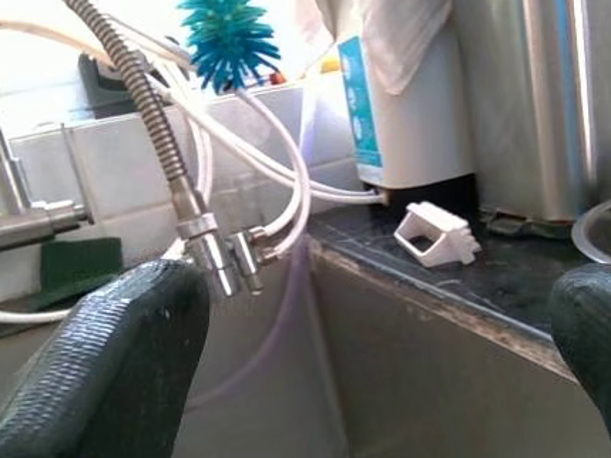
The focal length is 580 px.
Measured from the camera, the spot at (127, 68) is 34.5 centimeters away.
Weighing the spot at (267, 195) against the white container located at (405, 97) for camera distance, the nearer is the white container located at (405, 97).
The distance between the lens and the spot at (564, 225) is 31.7 centimeters.
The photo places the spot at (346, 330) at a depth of 42.4 centimeters.
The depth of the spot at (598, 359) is 8.1 centimeters.
